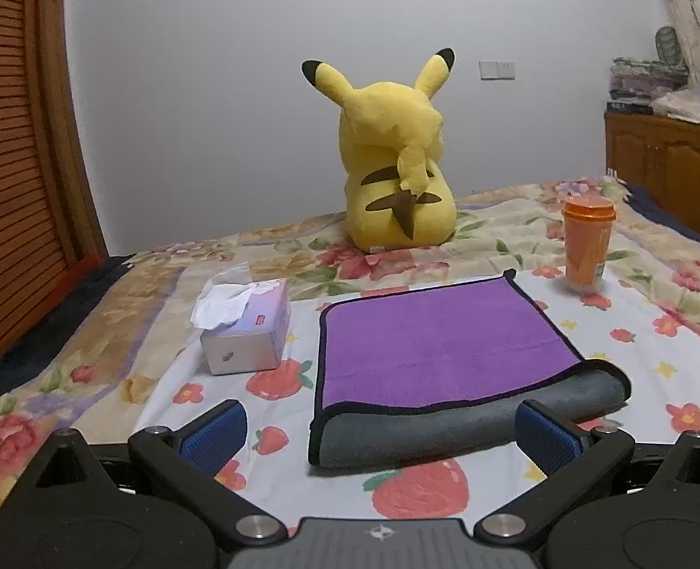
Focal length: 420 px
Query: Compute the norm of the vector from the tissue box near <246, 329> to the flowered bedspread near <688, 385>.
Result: 50.7 centimetres or so.
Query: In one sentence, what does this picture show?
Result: A robot gripper faces a bed where a partly folded cloth, a box of tissues, an orange-lidded container and a large plush toy have been set out.
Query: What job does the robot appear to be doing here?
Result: It seems to be folding or rolling up a cloth on a bed.
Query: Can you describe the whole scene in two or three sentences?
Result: The view is of a bedroom, with a bed covered in floral and strawberry-patterned fabric in front of a plain pale wall. A cloth with a dark border lies partly folded in the middle, with tissues on the left, an orange container on the right and a plush toy sitting behind. Two gripper fingers with blue pads reach in from the bottom, and there is wooden furniture on both sides.
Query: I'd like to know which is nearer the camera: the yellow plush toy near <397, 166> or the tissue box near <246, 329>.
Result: the tissue box
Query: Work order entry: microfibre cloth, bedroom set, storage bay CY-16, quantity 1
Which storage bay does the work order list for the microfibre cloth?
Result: Bay CY-16
